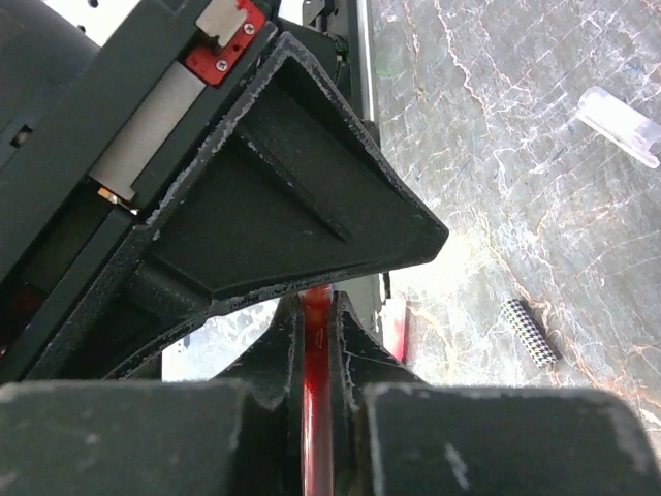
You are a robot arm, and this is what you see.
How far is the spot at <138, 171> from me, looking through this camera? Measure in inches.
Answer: 3.4 inches
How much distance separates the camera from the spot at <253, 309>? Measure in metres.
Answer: 0.482 metres
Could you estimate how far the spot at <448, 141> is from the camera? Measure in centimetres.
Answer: 27.7 centimetres
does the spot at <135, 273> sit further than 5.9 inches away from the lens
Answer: nope
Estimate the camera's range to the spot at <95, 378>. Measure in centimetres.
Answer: 9.9 centimetres
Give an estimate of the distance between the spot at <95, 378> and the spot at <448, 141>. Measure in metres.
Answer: 0.238 metres
